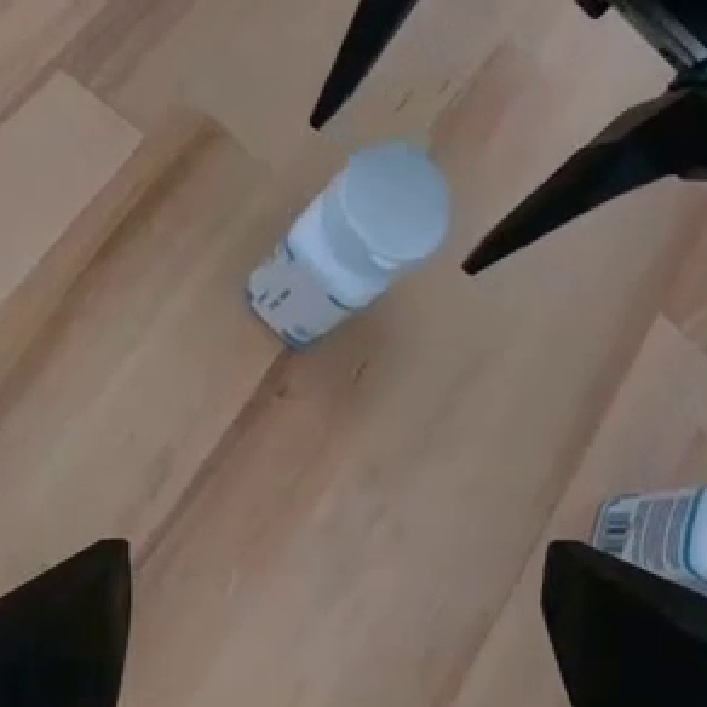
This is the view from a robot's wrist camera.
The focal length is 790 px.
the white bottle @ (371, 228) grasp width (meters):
0.037
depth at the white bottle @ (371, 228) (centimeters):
24.0
